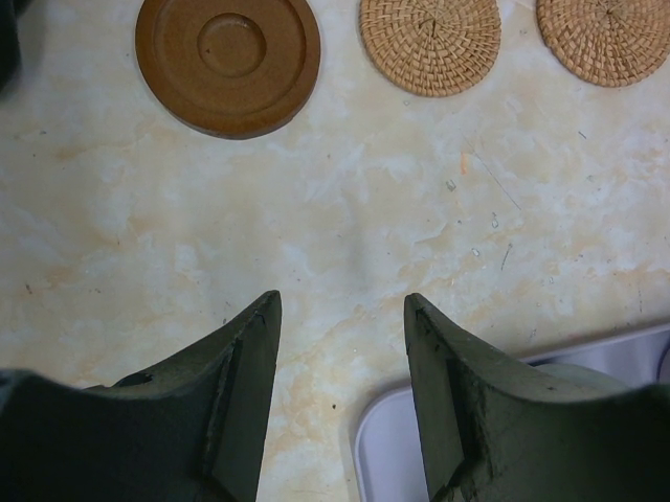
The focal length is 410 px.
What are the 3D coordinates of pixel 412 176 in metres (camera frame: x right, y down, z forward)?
(0.047, -0.049, 0.267)

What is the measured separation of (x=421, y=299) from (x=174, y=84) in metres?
0.199

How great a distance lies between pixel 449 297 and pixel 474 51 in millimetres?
165

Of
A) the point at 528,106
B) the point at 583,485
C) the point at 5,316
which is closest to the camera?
the point at 583,485

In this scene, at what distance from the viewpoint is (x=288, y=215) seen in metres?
0.256

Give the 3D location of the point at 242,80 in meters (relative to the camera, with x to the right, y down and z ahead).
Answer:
(-0.060, -0.104, 0.247)

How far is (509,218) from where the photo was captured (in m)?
0.275

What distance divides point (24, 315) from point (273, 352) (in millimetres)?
187

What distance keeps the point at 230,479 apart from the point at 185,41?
0.245 m

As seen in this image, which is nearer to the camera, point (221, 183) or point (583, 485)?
point (583, 485)

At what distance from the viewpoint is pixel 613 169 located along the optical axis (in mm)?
287

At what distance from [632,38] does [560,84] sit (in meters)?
0.064

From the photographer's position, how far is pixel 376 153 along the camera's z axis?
0.265 metres

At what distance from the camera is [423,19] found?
0.876ft

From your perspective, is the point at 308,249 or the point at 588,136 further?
the point at 588,136

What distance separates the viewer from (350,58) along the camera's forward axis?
264 millimetres

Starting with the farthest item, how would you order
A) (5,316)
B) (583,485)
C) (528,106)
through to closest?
(528,106), (5,316), (583,485)

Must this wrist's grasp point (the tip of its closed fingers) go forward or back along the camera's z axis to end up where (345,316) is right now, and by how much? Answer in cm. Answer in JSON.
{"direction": "forward", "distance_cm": 10.9}

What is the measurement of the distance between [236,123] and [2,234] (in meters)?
0.149

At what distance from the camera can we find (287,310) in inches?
9.99

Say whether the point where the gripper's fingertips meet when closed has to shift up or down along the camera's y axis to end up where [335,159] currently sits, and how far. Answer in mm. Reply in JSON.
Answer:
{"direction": "up", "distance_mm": 78}

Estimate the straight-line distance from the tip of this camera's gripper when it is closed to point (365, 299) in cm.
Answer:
11.3

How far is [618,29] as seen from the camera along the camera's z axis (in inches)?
11.25

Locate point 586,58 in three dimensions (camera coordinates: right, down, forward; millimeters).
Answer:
(172, -135, 282)

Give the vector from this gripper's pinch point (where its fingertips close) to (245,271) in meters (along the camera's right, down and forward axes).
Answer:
(-0.059, -0.007, 0.102)

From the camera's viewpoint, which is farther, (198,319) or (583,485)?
(198,319)

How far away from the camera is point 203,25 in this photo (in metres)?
0.246
